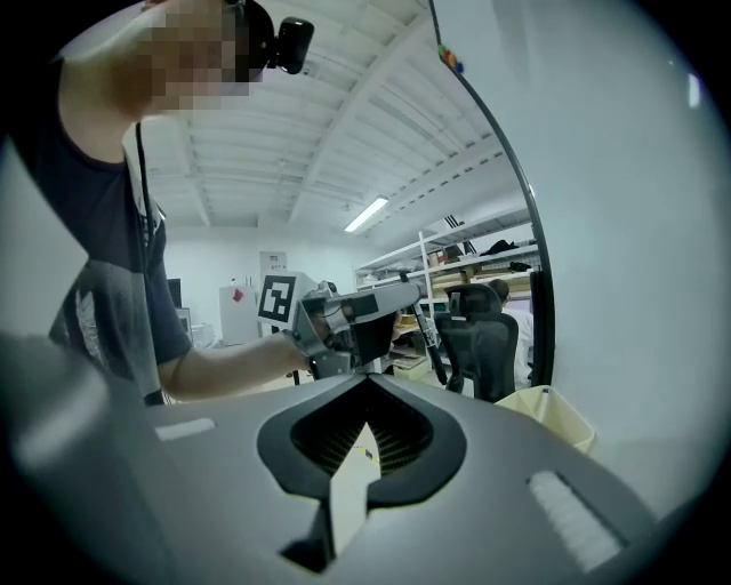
How far is point (225, 231) from where the picture was taken? Tell me briefly.
Estimated at 2.45 metres.
Can you measure point (225, 231) to point (460, 174)? Tell me briefly.
They're about 4.02 metres apart.
From the camera, how far is point (328, 183)? Tell me briefly.
It's roughly 2.25 metres from the lens.
Tell me the distance between the camera and point (294, 335). Tell me briefly.
It's about 0.17 metres away.
In this picture, how far from the camera is point (460, 174)? Tell me briefly.
Maybe 2.15 metres.
Depth reading at point (407, 357)? Tell me briefly.
The depth is 2.28 metres.
For point (255, 336) and point (312, 134), whose distance to the camera is larger? Tell me briefly.
The more distant is point (255, 336).
